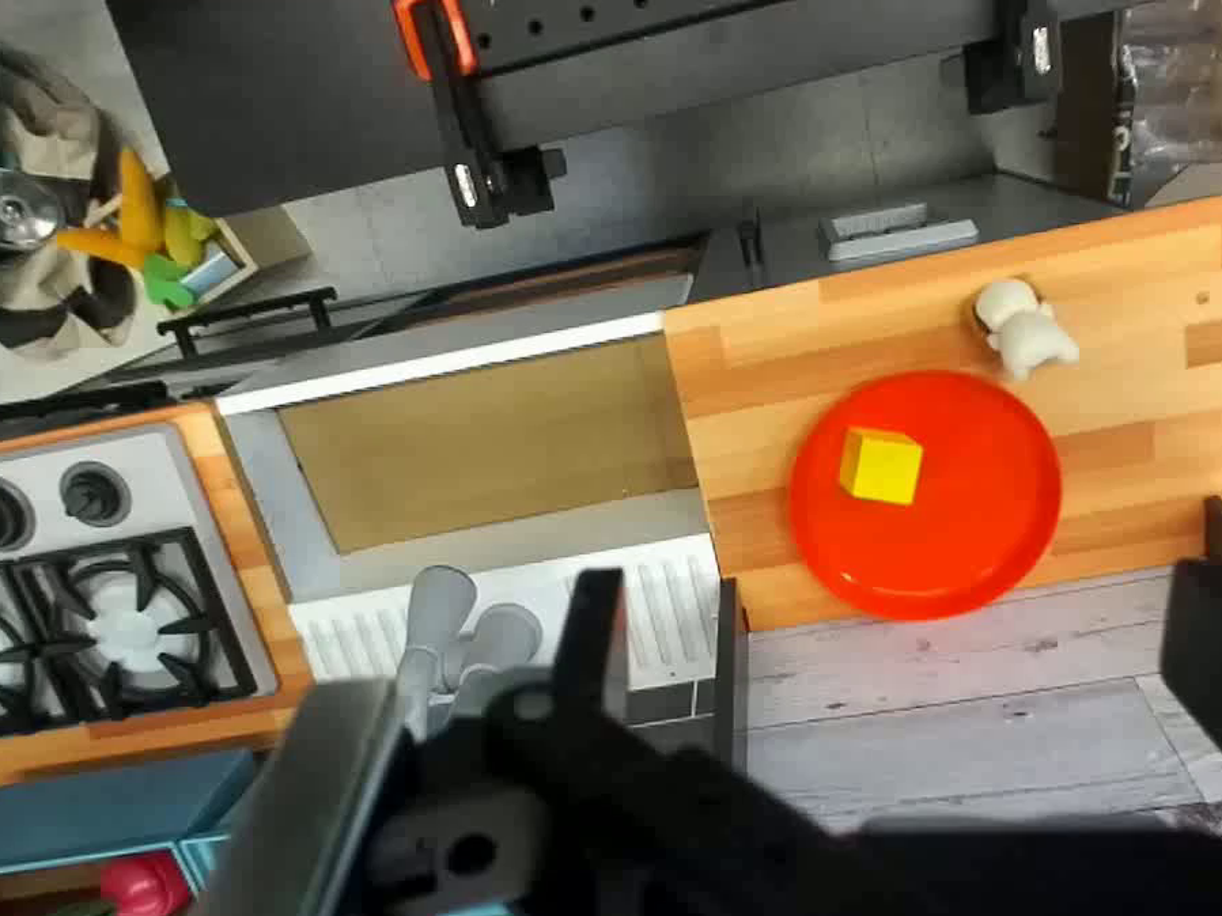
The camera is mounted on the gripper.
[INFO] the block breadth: 5 cm
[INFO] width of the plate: 19 cm
